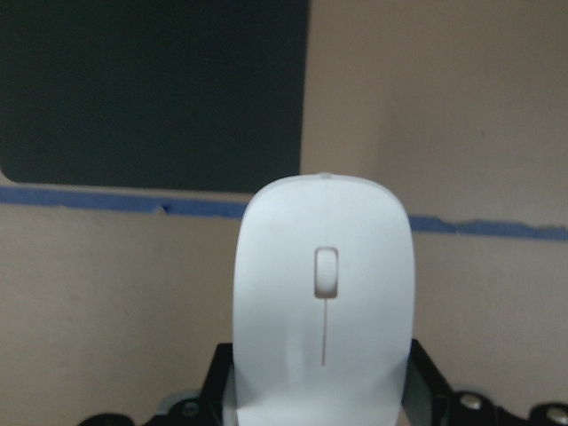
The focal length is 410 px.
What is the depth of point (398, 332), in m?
0.143
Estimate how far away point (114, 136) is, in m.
0.222
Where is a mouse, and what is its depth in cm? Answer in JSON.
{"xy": [324, 288], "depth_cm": 14.1}
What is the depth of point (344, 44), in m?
0.218
